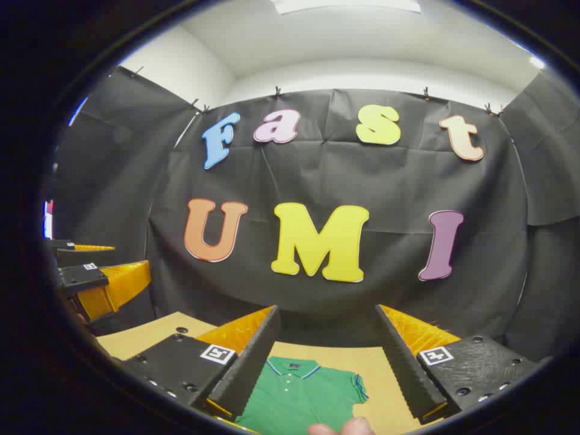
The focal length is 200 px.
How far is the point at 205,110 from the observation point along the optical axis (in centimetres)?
112.1

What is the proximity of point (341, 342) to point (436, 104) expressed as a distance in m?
1.461

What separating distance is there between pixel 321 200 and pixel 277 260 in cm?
30.8

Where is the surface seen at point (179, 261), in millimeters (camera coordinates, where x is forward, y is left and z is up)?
(806, 548, -227)

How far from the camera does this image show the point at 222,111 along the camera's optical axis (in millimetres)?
1057

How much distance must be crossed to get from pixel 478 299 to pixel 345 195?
0.803m

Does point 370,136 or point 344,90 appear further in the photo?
point 344,90

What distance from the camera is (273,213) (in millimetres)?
775

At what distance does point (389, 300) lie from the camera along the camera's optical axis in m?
0.591

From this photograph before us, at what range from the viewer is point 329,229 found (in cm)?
69.4

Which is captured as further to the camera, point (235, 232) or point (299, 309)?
point (235, 232)

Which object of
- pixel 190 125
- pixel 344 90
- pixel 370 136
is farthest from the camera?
pixel 190 125

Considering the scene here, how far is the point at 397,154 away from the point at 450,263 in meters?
0.566

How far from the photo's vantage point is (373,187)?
0.690 m

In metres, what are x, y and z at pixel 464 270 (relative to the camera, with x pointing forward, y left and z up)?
(0.500, -0.678, -0.244)

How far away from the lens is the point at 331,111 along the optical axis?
833 mm

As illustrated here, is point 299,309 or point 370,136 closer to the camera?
point 299,309

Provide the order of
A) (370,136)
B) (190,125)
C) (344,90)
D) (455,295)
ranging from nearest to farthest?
(455,295)
(370,136)
(344,90)
(190,125)

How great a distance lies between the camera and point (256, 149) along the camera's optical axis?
89.1 cm

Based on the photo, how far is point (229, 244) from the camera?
77.1 cm

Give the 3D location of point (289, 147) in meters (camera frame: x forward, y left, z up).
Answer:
(0.838, 0.013, 0.365)

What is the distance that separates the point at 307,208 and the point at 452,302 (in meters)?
0.756

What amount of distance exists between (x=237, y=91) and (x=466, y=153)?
1589 millimetres
